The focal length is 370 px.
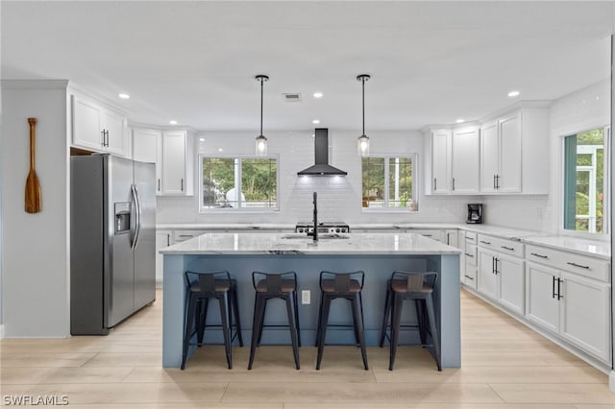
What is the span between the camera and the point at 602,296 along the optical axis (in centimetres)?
270

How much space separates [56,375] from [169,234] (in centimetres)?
270

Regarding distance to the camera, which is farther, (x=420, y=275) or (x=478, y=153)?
(x=478, y=153)

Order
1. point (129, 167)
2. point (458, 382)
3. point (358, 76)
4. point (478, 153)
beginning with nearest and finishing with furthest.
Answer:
point (458, 382) < point (358, 76) < point (129, 167) < point (478, 153)

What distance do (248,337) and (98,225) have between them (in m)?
1.79

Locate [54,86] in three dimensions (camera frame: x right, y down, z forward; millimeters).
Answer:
(-2351, -1093, 3457)

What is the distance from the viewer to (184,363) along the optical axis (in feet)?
9.31

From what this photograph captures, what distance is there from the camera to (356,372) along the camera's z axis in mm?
2760

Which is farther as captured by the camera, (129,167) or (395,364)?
(129,167)

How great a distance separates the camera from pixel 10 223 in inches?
136

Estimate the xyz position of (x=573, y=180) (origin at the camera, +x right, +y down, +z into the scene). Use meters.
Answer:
(2.85, -0.26, 4.00)

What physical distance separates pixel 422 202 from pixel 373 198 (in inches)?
30.8

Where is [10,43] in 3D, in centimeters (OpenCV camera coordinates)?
(-211, -114, 264)

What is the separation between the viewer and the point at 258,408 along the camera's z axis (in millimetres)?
2295

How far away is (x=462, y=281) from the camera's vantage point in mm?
5230

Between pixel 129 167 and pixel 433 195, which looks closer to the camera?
pixel 129 167

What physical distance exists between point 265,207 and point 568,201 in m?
4.08

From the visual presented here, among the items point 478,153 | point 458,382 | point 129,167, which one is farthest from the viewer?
point 478,153

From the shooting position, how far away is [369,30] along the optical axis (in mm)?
2436

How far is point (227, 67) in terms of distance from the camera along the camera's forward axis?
10.2 feet

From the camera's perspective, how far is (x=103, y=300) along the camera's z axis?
354cm

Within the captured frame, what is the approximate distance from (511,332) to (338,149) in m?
3.51

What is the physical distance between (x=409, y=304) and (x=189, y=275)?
1.88m
